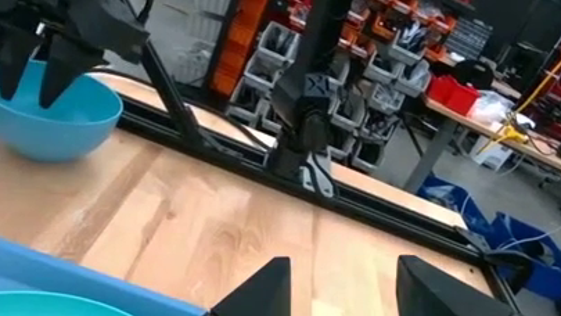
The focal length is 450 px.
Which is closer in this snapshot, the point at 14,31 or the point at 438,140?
the point at 14,31

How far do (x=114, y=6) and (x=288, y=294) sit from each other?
39.0 centimetres

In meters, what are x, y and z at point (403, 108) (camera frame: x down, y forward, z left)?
(-0.259, 2.395, -0.658)

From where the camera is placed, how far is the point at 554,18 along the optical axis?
430.3 cm

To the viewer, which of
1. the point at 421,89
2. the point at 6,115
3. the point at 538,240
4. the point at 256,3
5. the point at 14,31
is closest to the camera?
the point at 14,31

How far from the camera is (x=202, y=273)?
1.512ft

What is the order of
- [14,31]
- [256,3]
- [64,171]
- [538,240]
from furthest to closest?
[538,240], [256,3], [64,171], [14,31]

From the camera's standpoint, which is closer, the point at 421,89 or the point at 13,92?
the point at 13,92

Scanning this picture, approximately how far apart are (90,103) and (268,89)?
5.583ft

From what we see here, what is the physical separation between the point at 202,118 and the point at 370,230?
334mm

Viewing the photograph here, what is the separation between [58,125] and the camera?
1.523 feet

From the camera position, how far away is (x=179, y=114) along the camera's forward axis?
2.119 ft

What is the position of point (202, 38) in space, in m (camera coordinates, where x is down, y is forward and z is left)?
(-0.700, 2.726, 0.453)

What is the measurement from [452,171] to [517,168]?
124.8cm

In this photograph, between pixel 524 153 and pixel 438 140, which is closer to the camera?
pixel 524 153

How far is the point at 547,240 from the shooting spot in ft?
9.276

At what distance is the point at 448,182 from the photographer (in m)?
3.223

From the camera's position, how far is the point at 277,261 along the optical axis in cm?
10.2

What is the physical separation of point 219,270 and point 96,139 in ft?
0.658

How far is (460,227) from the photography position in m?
0.764

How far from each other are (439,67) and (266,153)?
1.982 meters

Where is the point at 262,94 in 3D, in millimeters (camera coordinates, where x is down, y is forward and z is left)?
(-315, 2320, 89)

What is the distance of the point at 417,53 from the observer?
2.135m
